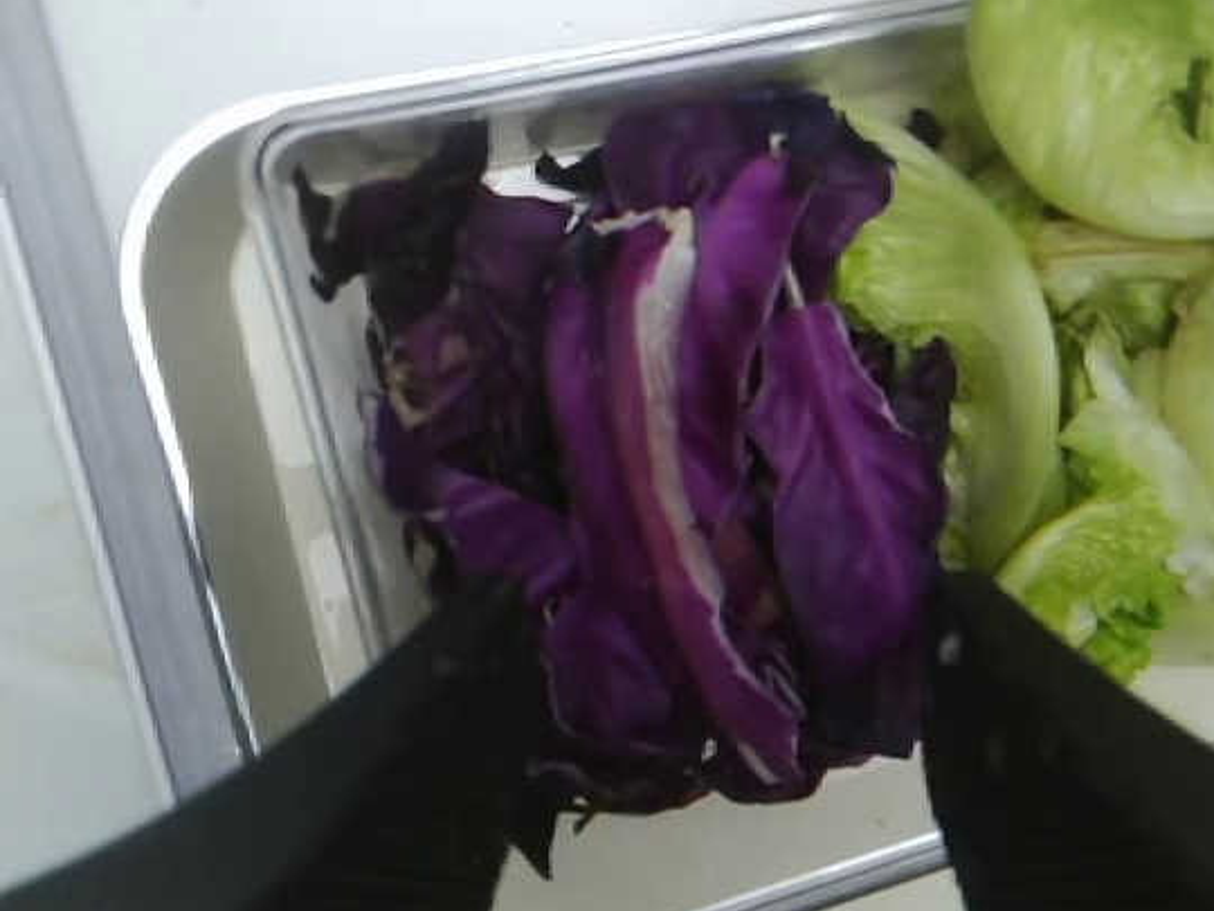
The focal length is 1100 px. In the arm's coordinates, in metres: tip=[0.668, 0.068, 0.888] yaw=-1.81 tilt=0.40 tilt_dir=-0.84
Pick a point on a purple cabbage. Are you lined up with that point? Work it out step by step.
Purple cabbage: at (700, 475)
Going straight down, the gripper lands at: (647, 559)
Offset right in the picture ≈ 0.010 m
Offset up in the picture ≈ 0.012 m
Picture right, in the arm's axes = (cos(yaw), sin(yaw)) = (cos(-1.81), sin(-1.81)) = (-0.237, -0.972)
Picture up, in the arm's axes = (-sin(yaw), cos(yaw)) = (0.972, -0.237)
Move = offset right × picture right + offset up × picture up = 0.010 × (-0.237, -0.972) + 0.012 × (0.972, -0.237) = (0.009, -0.013) m
Goal = tip + move = (0.668, 0.068) + (0.009, -0.013) = (0.677, 0.055) m
Length of the move = √(0.009² + (-0.013)²) = 0.016 m
Lined up (within 0.02 m)? 0.016 < 0.02, so yes
